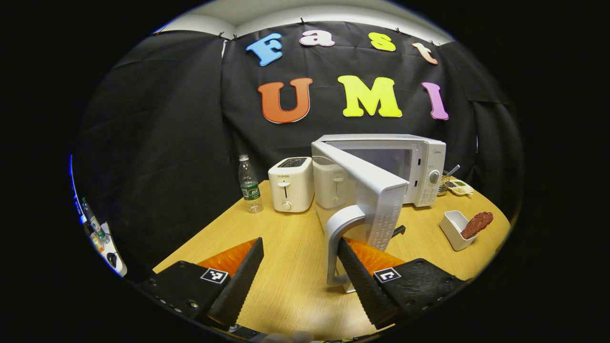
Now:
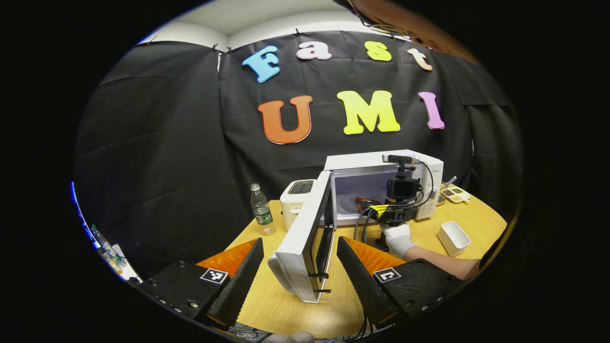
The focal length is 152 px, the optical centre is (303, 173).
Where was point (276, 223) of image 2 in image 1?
[264, 200]
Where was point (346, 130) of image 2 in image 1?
[345, 112]
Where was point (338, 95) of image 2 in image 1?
[339, 79]
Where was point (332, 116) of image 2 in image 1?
[332, 98]
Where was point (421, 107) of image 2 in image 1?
[425, 97]
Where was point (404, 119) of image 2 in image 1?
[406, 106]
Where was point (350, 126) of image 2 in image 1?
[349, 109]
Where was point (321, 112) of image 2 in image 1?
[321, 94]
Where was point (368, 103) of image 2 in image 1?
[369, 87]
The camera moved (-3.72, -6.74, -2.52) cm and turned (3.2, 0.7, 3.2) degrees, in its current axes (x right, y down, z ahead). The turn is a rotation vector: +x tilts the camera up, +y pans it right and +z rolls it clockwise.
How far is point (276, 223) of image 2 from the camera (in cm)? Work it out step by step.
In image 1: (264, 200)
Lens distortion: too large to triangulate
Depth: about 57.7 cm
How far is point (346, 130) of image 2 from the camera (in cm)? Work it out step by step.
In image 1: (345, 112)
Lens distortion: too large to triangulate
Depth: about 76.7 cm
